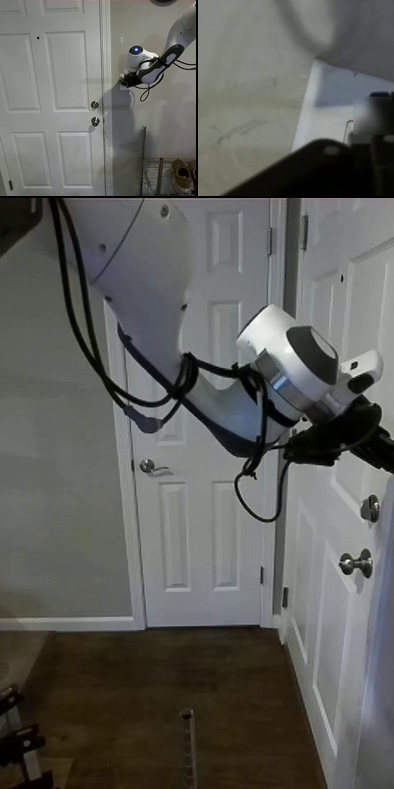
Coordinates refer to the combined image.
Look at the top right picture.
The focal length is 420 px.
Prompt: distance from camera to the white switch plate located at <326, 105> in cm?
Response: 21.1 centimeters

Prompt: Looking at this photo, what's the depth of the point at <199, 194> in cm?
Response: 19.0 centimeters

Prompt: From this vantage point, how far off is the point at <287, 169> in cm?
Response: 11.2 centimeters

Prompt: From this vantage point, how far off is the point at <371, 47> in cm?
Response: 22.7 centimeters

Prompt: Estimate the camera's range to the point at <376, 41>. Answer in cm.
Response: 22.9 centimeters

